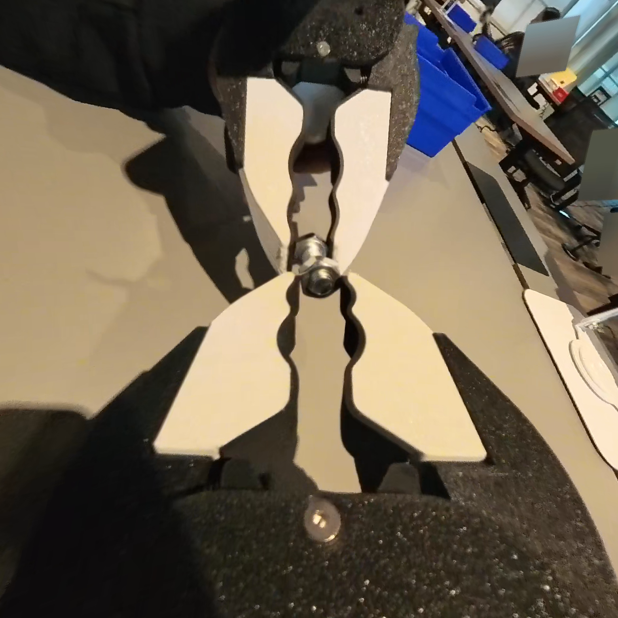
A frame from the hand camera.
<question>Please tell me the depth of the spot at column 256, row 239 as seen from the camera. Answer in inches. Roughly is fine.</question>
<answer>10 inches.</answer>
<question>Camera-to-nut at column 315, row 269 range (inches)? Roughly is fine.</question>
<answer>5 inches.</answer>
<question>Determine whether the spot at column 224, row 262 is located at a distance greater than 20 inches from the camera. Answer yes or no.</question>
<answer>No.</answer>
<question>Which of the spot at column 410, row 81 and the spot at column 331, row 418 is at the front, depth-wise?</question>
<answer>The spot at column 410, row 81.</answer>
<question>Which one is less deep in the scene, the spot at column 495, row 93 or the spot at column 196, row 18?</question>
<answer>The spot at column 196, row 18.</answer>
<question>how far is the nut at column 315, row 269 from the spot at column 196, row 18 in real life
Answer in inches. Roughly is fine.</question>
<answer>8 inches.</answer>
<question>Tell me the distance from the viewpoint to the spot at column 192, row 37. Answer in inches. Roughly is fine.</question>
<answer>8 inches.</answer>
<question>Tell me the distance between the spot at column 495, row 93 and the spot at column 224, row 262. Answer in inches. Roughly is fine.</question>
<answer>104 inches.</answer>
